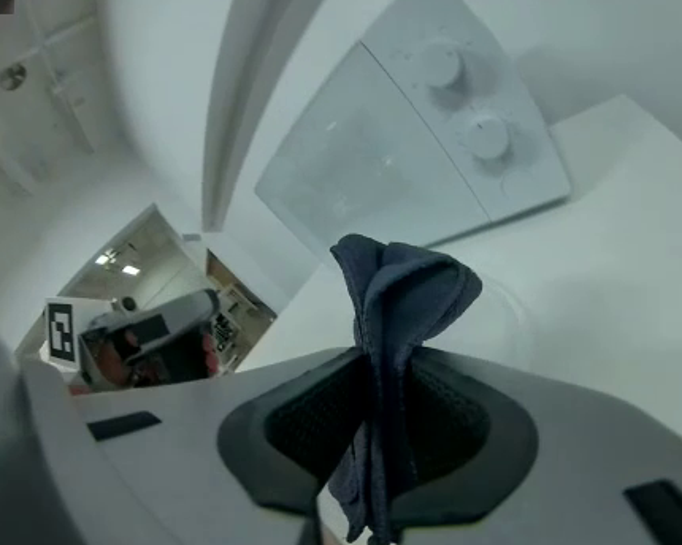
Q1. farther from camera: the spot at pixel (298,94) than the spot at pixel (383,170)?
A1. Yes.

Q2. Q: distance between the spot at pixel (229,129) and the spot at pixel (521,24)? I need it in mm.
A2. 1312 millimeters.

Q3. Can you tell how far the spot at pixel (546,206) is from the camera? I need it in mm.
A3. 200 millimeters.

Q4. Find the distance between the spot at pixel (597,282) and the camera. I need it in mm.
A4. 121 millimeters.

Q5. Depth difference? the spot at pixel (521,24) vs. the spot at pixel (513,99). I need it in mm.
A5. 89 millimeters.

